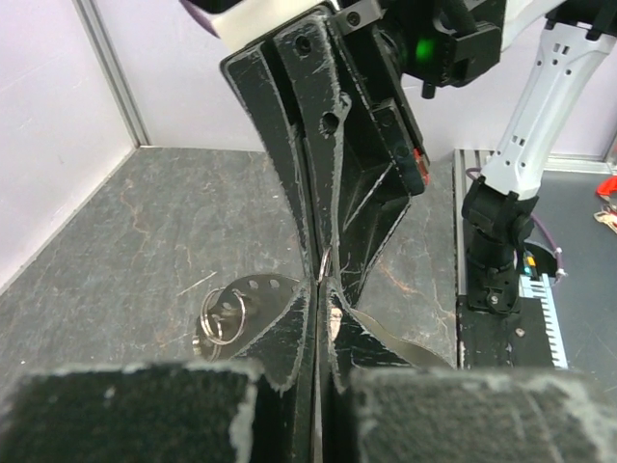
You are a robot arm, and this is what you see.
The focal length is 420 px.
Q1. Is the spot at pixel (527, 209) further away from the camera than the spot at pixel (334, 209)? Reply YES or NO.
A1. YES.

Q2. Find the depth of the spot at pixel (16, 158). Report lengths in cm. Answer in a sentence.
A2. The camera is separated from the spot at pixel (16, 158) by 71.6 cm.

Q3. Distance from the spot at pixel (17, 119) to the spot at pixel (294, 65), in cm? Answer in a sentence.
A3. Going straight from the spot at pixel (294, 65) to the spot at pixel (17, 119) covers 73.4 cm.

